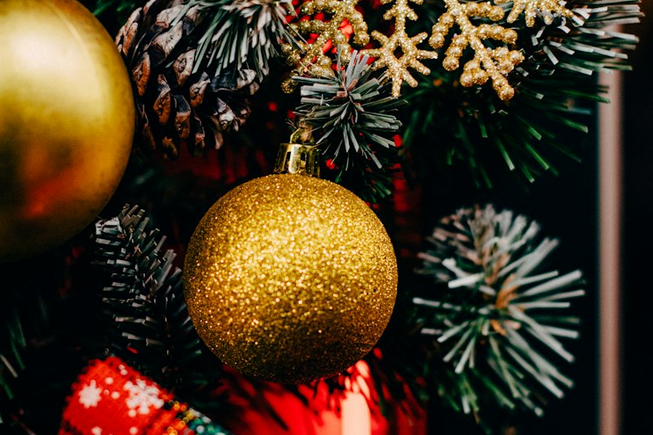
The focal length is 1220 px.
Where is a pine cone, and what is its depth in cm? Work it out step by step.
Pixel: (177, 82)
Endpoints: (141, 8), (216, 149)
Apparent size = sqrt((216 - 141)**2 + (149 - 8)**2) = 160 px
Actual size ~ 4.4 cm
Distance = focal length * actual size / apparent size = 1220 * 4.4 / 160 = 33.5 cm
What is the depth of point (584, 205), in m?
0.51
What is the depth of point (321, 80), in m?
0.34
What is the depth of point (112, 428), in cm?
30.9
